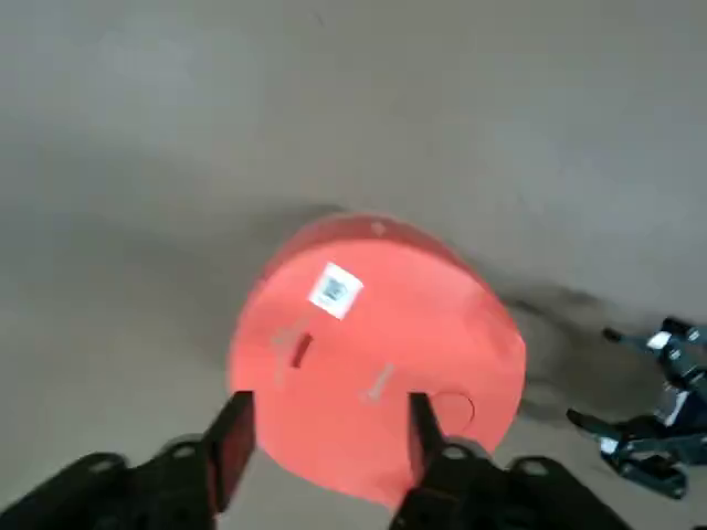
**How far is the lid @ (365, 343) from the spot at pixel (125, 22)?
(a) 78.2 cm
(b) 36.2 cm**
(b)

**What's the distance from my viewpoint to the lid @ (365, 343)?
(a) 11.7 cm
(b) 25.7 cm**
(b)

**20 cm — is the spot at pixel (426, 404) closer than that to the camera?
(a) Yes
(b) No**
(a)

